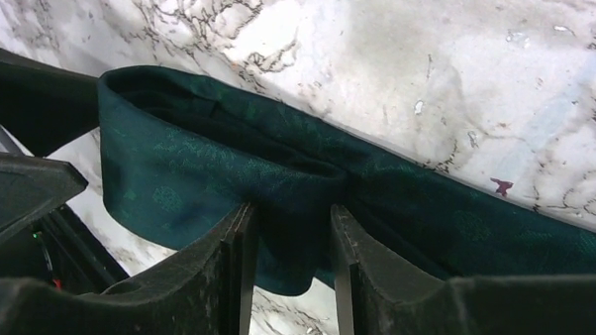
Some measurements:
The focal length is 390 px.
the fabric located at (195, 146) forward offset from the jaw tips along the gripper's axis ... 2.1 centimeters
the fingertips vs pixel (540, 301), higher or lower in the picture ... higher
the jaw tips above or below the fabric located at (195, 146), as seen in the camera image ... below
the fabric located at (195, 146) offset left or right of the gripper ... 3.7 centimeters to the left
